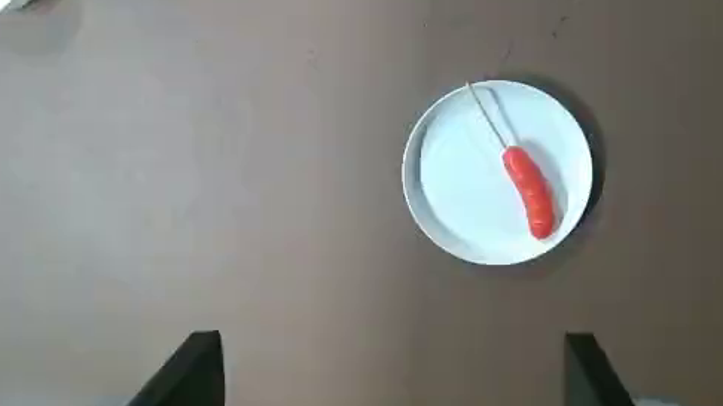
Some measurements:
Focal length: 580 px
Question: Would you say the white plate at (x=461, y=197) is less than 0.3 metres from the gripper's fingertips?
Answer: nope

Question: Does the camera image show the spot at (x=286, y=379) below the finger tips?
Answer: yep

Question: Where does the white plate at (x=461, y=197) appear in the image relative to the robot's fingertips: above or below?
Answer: above

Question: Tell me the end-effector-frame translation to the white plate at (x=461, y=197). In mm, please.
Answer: right by 40 millimetres / down by 55 millimetres / forward by 419 millimetres

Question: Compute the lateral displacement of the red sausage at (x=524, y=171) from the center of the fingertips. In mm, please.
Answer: right by 97 millimetres

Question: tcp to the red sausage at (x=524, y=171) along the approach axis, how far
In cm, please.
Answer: 39.0 centimetres

